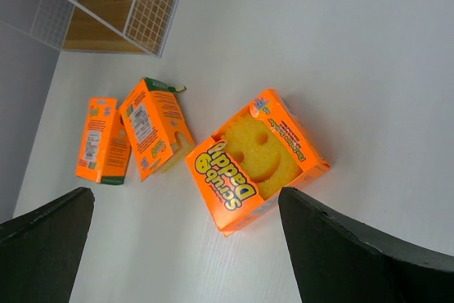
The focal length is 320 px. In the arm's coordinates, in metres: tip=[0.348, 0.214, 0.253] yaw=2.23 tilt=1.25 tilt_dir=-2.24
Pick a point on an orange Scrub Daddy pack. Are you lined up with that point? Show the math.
Orange Scrub Daddy pack: at (260, 152)
Spot straight below the gripper: (317, 222)
Gap right in the image ≈ -0.041 m
Gap up in the image ≈ 0.074 m
Image right, in the arm's axes = (cos(yaw), sin(yaw)) = (cos(2.23), sin(2.23)) = (-0.612, 0.790)
Image up, in the arm's axes = (-sin(yaw), cos(yaw)) = (-0.790, -0.612)
Move = gap right × image right + gap up × image up = -0.041 × (-0.612, 0.790) + 0.074 × (-0.790, -0.612) = (-0.033, -0.078) m
Goal = tip + move = (0.348, 0.214) + (-0.033, -0.078) = (0.315, 0.136) m
Length of the move = √((-0.033)² + (-0.078)²) = 0.085 m
Lined up (within 0.02 m)? 0.085 ≥ 0.02, so no
